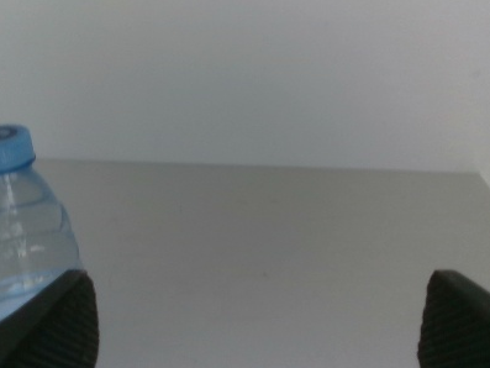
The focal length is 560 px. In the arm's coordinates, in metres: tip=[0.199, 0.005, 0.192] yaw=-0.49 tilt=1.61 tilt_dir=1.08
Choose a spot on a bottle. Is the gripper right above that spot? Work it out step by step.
Bottle: pixel (14, 238)
Going straight down, the gripper lands: below the picture
Gap right in the picture ≈ -0.123 m
Gap up in the picture ≈ 0.163 m
Picture right, in the arm's axes = (cos(yaw), sin(yaw)) = (cos(-0.49), sin(-0.49)) = (0.882, -0.471)
Picture up, in the arm's axes = (-sin(yaw), cos(yaw)) = (0.471, 0.882)
Move = gap right * picture right + gap up * picture up = -0.123 * (0.882, -0.471) + 0.163 * (0.471, 0.882) = (-0.032, 0.202) m
Goal = tip + move = (0.199, 0.005) + (-0.032, 0.202) = (0.167, 0.207) m
Length of the move = sqrt((-0.032)^2 + 0.202^2) = 0.205 m
Lined up (within 0.02 m)? 0.205 >= 0.02, so no
